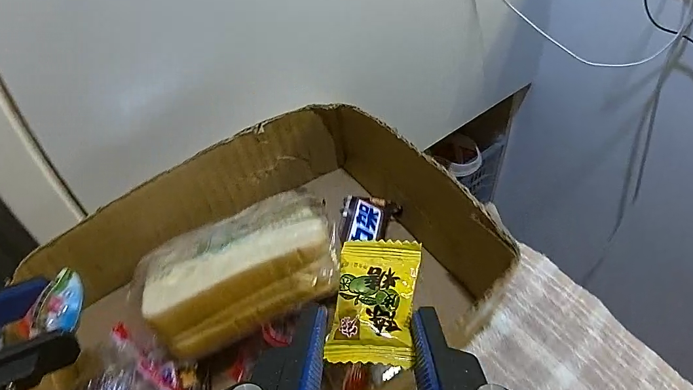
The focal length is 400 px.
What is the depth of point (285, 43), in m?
0.285
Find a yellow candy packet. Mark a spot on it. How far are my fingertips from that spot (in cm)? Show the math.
Where the fingertips would meet: at (365, 326), depth ~ 12.9 cm
Yellow candy packet: at (377, 273), depth ~ 12.9 cm
Forward = object depth - fingertip depth = 12.9 - 12.9 = 0.0 cm
Right of the fingertips ~ 0.4 cm
Down from the fingertips ~ -1.8 cm
Total distance = sqrt(forward**2 + right**2 + down**2) = sqrt(0.0**2 + 0.4**2 + (-1.8)**2) = 1.8 cm
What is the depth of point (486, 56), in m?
0.473
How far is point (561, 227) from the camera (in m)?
0.709
